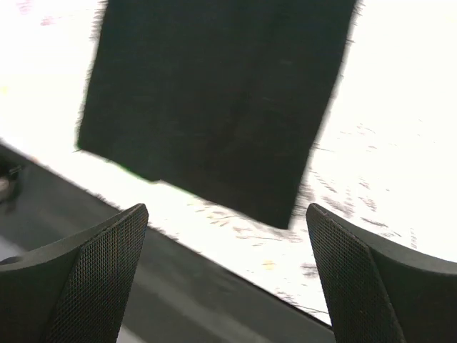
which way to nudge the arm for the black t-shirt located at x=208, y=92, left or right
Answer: Left
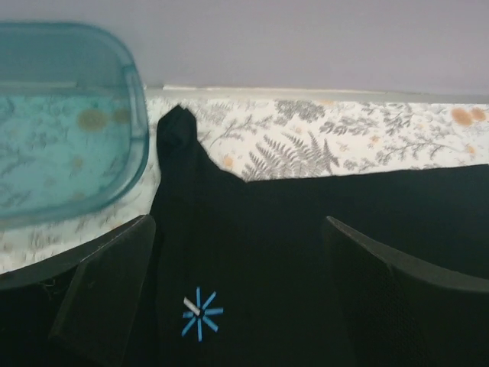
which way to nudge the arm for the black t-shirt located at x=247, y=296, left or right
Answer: Right
